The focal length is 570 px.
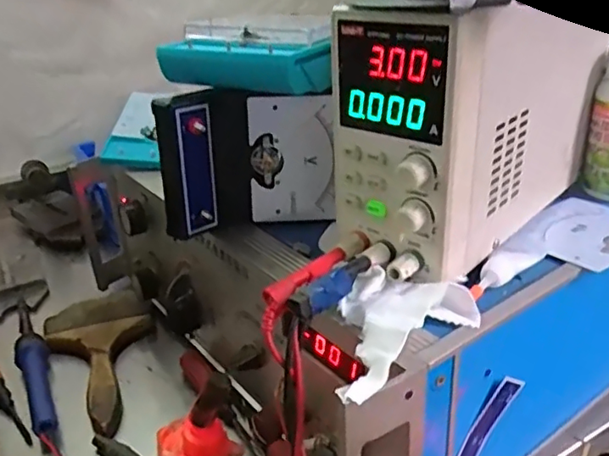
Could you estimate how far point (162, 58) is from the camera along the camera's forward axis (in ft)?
1.255

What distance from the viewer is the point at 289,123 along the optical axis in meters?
0.397

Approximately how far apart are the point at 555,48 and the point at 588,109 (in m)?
0.098

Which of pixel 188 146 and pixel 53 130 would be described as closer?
pixel 188 146

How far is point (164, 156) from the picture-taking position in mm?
379

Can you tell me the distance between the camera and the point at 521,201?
37.1 centimetres

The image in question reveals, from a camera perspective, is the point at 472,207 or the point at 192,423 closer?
the point at 472,207

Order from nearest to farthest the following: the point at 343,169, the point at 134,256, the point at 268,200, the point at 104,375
the point at 343,169, the point at 268,200, the point at 104,375, the point at 134,256

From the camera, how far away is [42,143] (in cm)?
86.8

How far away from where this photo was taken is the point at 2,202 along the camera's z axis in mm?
926

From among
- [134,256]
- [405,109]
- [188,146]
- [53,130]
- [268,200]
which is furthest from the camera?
[53,130]

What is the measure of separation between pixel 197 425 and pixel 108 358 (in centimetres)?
18.1

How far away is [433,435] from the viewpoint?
0.996ft

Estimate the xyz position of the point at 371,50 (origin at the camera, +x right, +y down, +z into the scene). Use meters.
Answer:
(0.034, -0.092, 0.296)

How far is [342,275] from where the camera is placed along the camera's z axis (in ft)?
1.017

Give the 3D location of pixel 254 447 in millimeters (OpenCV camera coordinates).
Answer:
(-38, 164, 429)

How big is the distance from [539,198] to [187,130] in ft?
0.813

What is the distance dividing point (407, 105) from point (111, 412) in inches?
13.22

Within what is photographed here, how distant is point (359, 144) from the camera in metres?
0.323

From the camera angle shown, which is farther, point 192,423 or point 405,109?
point 192,423

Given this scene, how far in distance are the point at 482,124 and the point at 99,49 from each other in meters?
0.712

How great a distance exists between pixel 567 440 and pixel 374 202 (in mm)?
245

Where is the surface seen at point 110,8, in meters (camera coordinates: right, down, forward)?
(-0.281, -0.318, 0.833)
